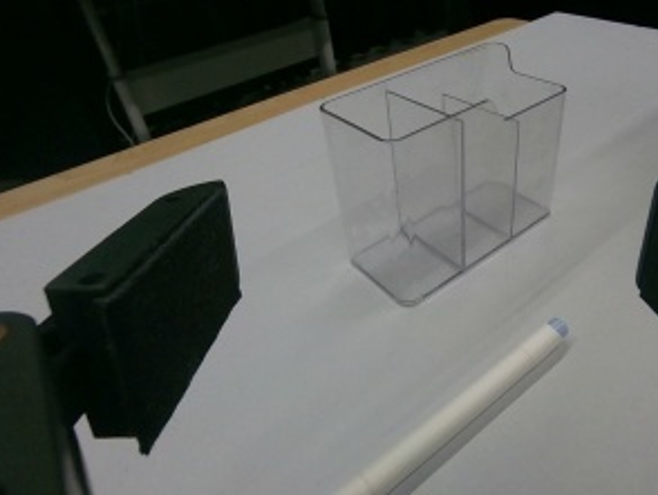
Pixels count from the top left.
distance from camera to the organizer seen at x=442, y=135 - 22.7 cm
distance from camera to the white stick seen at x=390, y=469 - 19.6 cm
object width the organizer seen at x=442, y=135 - 13.0 cm
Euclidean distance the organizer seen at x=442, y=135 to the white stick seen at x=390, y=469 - 14.6 cm
